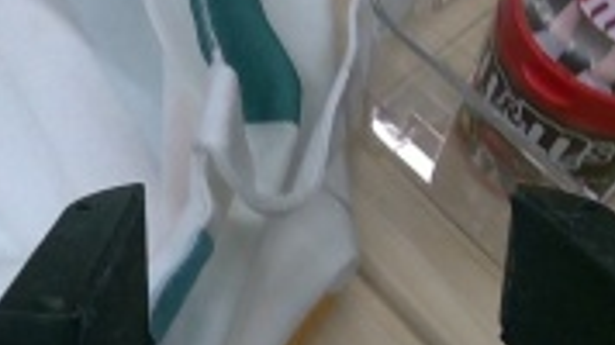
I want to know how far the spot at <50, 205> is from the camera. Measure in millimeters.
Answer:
260mm
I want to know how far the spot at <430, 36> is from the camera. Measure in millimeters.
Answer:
292mm
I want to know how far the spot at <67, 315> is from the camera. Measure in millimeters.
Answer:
67mm
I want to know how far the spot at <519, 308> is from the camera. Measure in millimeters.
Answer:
97mm
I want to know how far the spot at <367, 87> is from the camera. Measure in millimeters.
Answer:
279mm
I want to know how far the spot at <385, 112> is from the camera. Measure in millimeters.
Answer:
280mm
